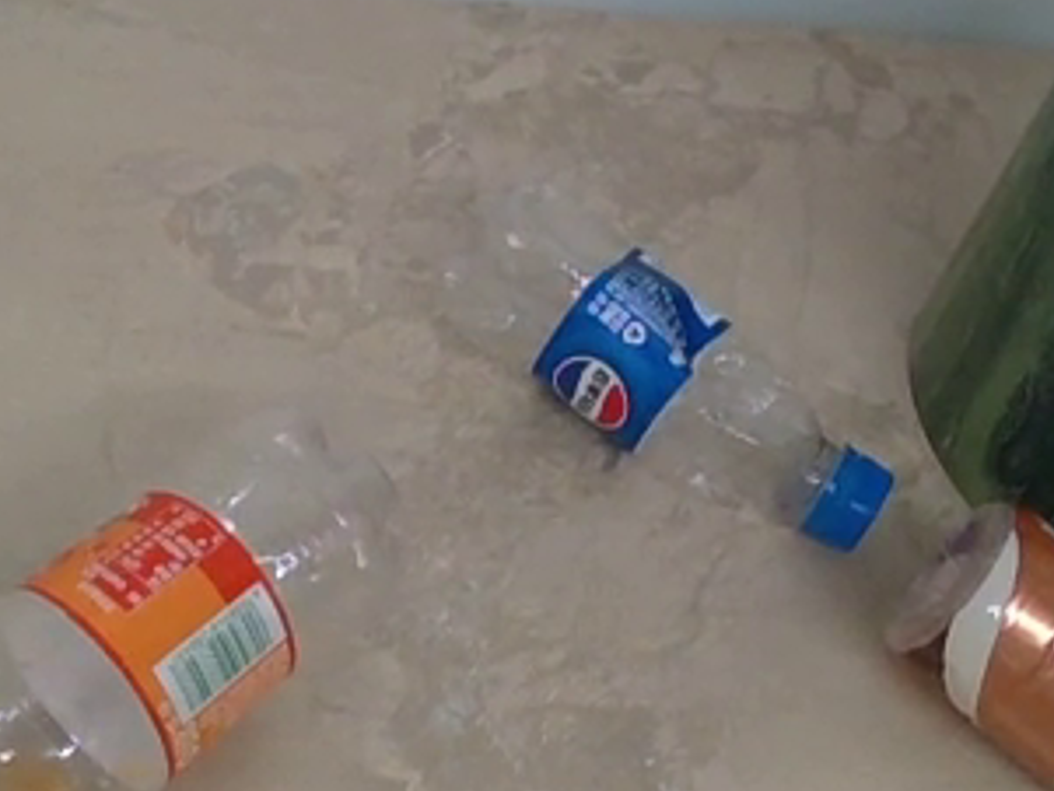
Query: If the gripper were lined up over the blue-label bottle seen at column 656, row 369 but meant to reach the orange-label bottle seen at column 131, row 652, which way should it shift in the image, left or right? Format: JSON
Result: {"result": "left"}
Query: To bring the blue-label bottle seen at column 656, row 369 into the middle of the view after focusing on the orange-label bottle seen at column 131, row 652, should I tell the operator to pan right or left? Format: JSON
Result: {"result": "right"}
